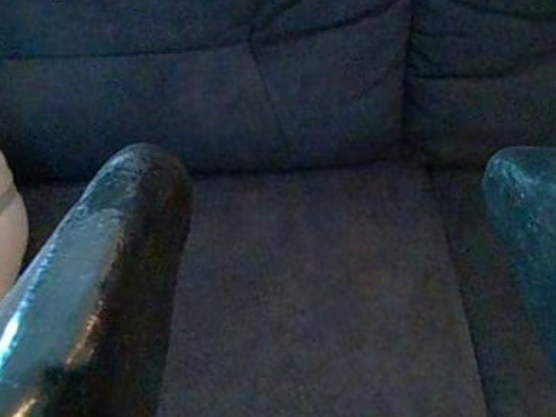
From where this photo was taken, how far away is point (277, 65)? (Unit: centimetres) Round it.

48

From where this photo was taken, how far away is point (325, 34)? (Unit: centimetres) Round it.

47

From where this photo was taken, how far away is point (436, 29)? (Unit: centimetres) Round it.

48

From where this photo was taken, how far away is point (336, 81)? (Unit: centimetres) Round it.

50

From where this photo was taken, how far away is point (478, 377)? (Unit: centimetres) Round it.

40

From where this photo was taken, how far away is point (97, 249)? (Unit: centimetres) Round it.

7

